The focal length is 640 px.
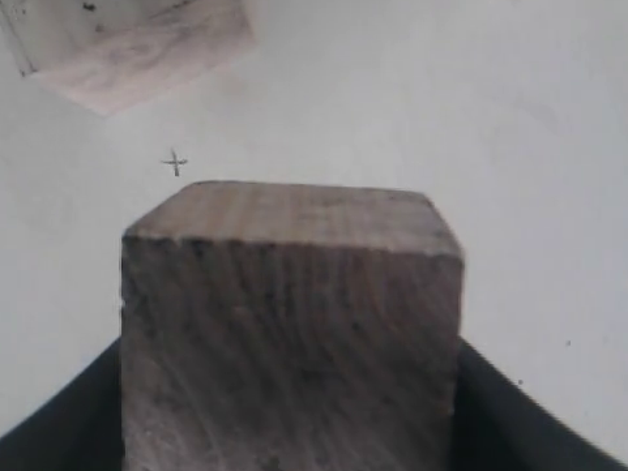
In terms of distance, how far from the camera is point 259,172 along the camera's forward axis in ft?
0.723

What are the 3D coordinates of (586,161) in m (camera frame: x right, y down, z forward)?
(0.089, -0.025, 0.216)

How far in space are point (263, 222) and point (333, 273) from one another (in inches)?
0.60

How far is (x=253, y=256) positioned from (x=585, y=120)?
0.555 feet

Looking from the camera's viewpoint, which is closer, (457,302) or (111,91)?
(457,302)

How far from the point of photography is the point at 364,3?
0.217 metres

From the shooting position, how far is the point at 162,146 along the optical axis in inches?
8.70

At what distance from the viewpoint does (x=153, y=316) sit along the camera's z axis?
0.281ft

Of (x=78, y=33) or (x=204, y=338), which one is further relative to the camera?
(x=78, y=33)

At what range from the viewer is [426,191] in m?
0.218

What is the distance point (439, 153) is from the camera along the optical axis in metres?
0.217

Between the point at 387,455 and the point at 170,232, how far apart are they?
3.8 centimetres

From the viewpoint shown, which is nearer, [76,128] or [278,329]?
[278,329]

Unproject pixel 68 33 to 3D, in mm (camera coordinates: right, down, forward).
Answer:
(-59, -49, 152)

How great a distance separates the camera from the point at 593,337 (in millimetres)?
218

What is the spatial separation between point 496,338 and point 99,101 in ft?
0.492

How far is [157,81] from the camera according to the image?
0.205 meters

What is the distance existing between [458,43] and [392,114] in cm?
3.2

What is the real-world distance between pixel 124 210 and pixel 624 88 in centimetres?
17.2

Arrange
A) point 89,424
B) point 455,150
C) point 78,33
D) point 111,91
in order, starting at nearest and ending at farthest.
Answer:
1. point 89,424
2. point 78,33
3. point 111,91
4. point 455,150

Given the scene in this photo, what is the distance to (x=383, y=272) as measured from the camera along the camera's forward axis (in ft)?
0.273

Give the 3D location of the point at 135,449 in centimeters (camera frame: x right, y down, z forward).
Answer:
(-2.5, 3.0, 9.1)

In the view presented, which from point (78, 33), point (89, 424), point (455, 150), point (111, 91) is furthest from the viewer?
point (455, 150)
